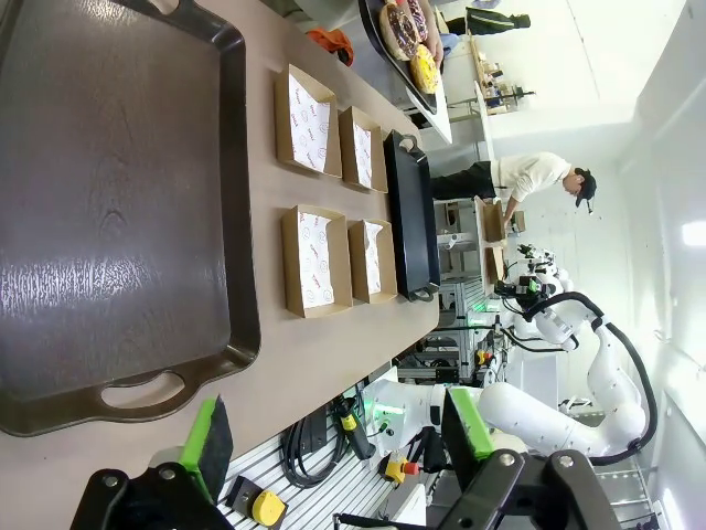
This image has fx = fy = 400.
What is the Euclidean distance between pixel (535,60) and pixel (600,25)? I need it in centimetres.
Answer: Just about 95.9 cm.
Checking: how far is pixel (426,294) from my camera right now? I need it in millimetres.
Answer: That's 1017 mm.
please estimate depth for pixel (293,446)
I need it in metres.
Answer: Close to 0.705 m.
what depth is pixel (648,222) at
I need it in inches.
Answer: Estimated at 120.0 in.
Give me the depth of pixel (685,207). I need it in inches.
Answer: 87.7 in from the camera.
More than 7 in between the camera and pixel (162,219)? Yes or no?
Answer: Yes.
